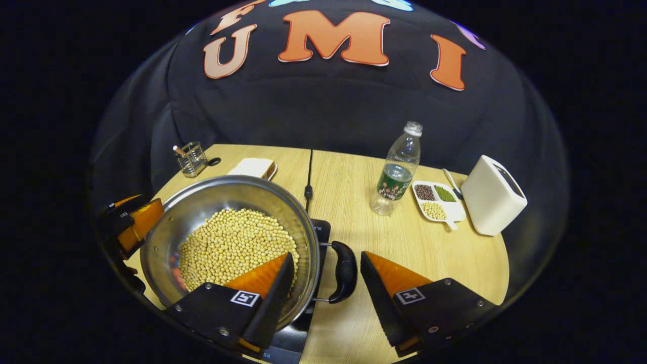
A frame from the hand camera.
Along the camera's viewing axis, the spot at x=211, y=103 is 41.5 centimeters out.
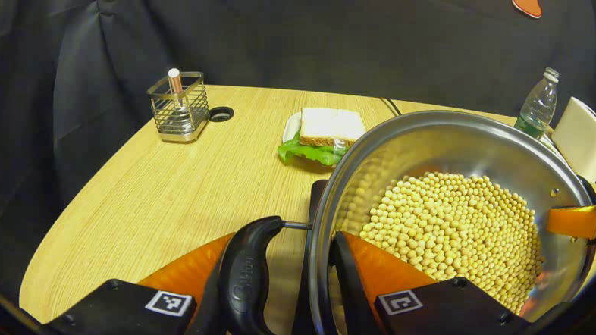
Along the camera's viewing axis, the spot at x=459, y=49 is 41.3 centimeters out.
